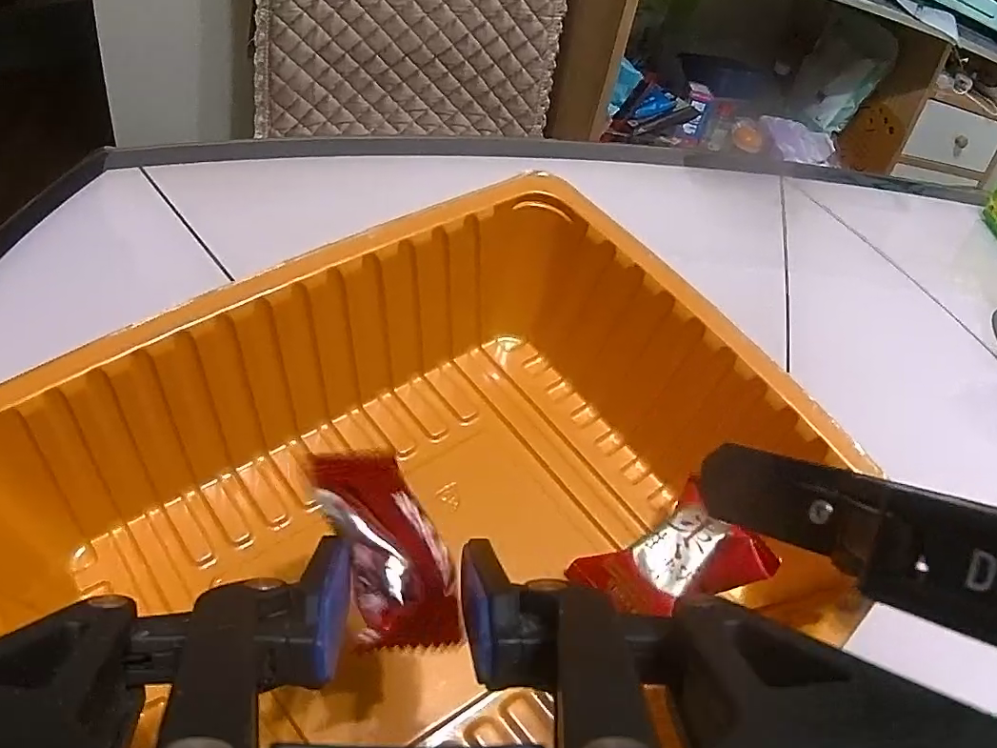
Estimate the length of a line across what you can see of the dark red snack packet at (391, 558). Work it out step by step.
True size: about 4.6 cm
Edges: (361, 453), (417, 644)
Apparent size = sqrt((417 - 361)^2 + (644 - 453)^2) = 199 px
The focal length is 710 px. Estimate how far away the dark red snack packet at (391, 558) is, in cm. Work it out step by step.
Depth = focal length * true size / apparent size = 710 * 4.6 / 199 = 16.4 cm
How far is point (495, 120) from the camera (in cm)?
101.9
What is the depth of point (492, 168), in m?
0.42
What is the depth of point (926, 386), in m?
0.34
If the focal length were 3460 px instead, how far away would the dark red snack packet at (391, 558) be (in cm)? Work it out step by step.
Depth = focal length * true size / apparent size = 3460 * 4.6 / 199 = 80.0 cm
